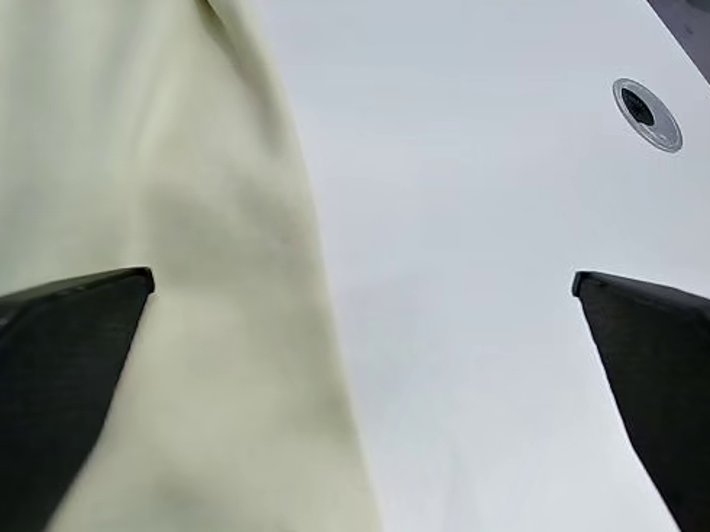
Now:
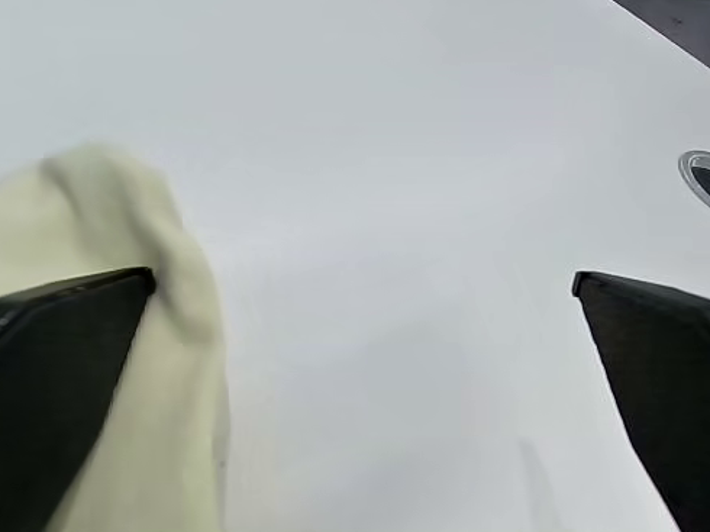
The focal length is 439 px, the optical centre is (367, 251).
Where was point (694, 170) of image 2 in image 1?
[623, 91]
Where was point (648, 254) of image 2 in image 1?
[565, 126]
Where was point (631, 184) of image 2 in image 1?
[571, 82]
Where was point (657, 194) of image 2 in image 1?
[587, 95]
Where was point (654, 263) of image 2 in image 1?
[567, 132]
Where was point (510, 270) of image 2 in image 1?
[462, 98]
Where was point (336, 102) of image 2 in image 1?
out of view
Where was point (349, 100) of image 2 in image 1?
out of view
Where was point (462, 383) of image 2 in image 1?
[410, 141]
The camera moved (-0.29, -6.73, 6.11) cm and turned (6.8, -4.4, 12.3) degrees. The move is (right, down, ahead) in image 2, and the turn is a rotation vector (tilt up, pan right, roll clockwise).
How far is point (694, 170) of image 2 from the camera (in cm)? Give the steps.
Match in image 1: (623, 91)
Lens distortion: small
With the camera's turn undone = (623, 91) rotated by (-6.8, 4.4, -12.3) degrees = (622, 88)
Disparity in y = 88 - 170 = -82 px
Pixels from centre = 88 - 251 = -163 px
Depth = (focal length × move down - pixels from centre × move ahead) / disparity = (439 × (-6.73) - (-163) × 6.11) / (-82) = (-2954.47 - (-995.93)) / (-82) = -1958.54 / (-82) = 23.9 cm
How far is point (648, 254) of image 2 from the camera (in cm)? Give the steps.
Match in image 1: (565, 126)
Lens distortion: small
With the camera's turn undone = (565, 126) rotated by (-6.8, 4.4, -12.3) degrees = (573, 134)
Disparity in y = 134 - 254 = -120 px
Pixels from centre = 134 - 251 = -117 px
Depth = (focal length × move down - pixels from centre × move ahead) / disparity = (439 × (-6.73) - (-117) × 6.11) / (-120) = (-2954.47 - (-714.87)) / (-120) = -2239.6 / (-120) = 18.7 cm
